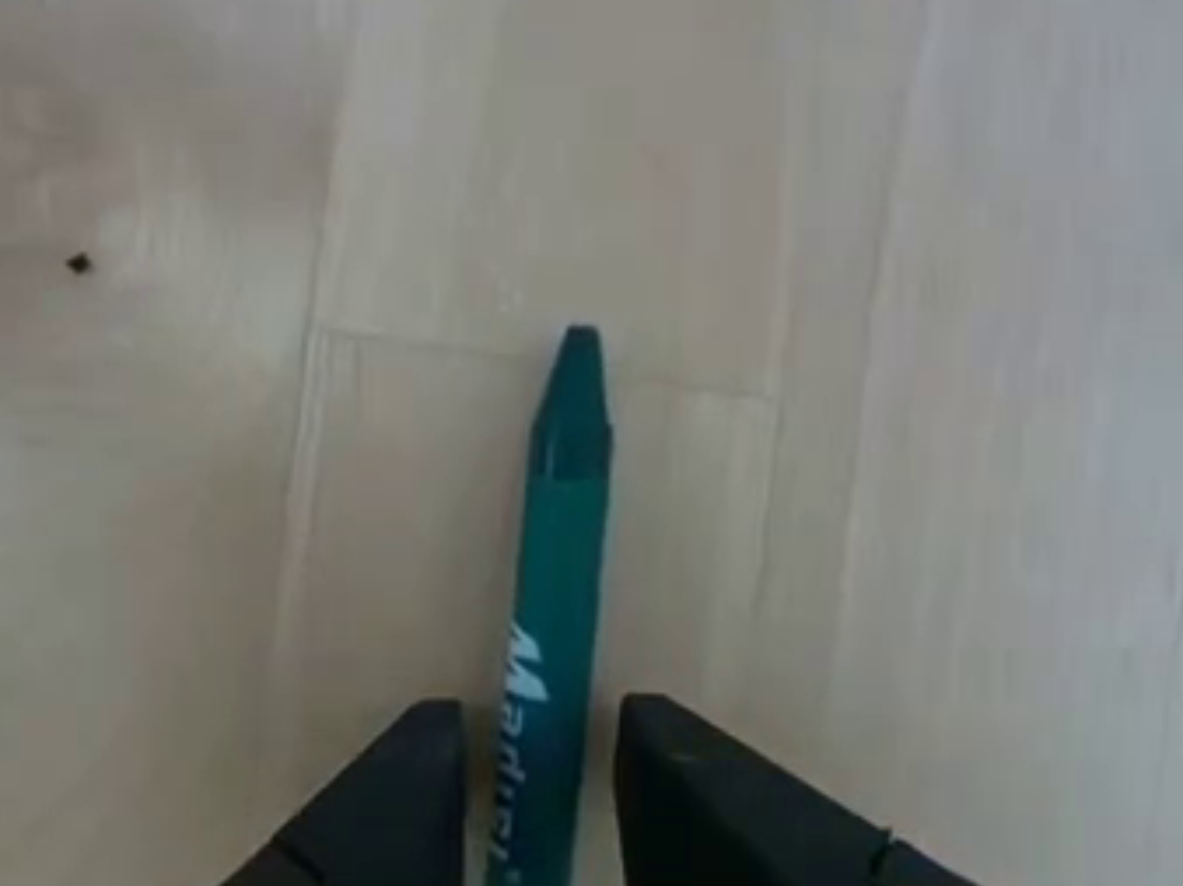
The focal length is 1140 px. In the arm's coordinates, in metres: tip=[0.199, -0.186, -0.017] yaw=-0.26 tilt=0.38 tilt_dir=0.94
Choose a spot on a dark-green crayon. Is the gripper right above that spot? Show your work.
Dark-green crayon: at (540, 586)
Where the gripper would land: (528, 761)
Error right in the picture: about -0.001 m
Error up in the picture: about 0.017 m
Picture right, in the arm's axes = (cos(yaw), sin(yaw)) = (cos(-0.26), sin(-0.26)) = (0.966, -0.257)
Picture up, in the arm's axes = (-sin(yaw), cos(yaw)) = (0.257, 0.966)
Move = error right * picture right + error up * picture up = -0.001 * (0.966, -0.257) + 0.017 * (0.257, 0.966) = (0.003, 0.017) m
New position = tip + move = (0.199, -0.186) + (0.003, 0.017) = (0.202, -0.169) m
Length of the move = sqrt(0.003^2 + 0.017^2) = 0.017 m
Lined up (within 0.02 m)? 0.017 < 0.02, so yes
